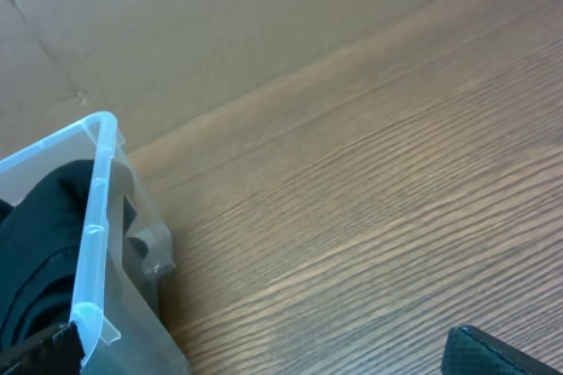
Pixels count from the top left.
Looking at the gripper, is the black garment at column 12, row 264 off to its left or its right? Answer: left
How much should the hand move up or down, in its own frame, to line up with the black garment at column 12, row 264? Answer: 4.9cm down
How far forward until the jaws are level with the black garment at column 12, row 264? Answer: approx. 10.7cm
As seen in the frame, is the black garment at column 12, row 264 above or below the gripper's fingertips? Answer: above
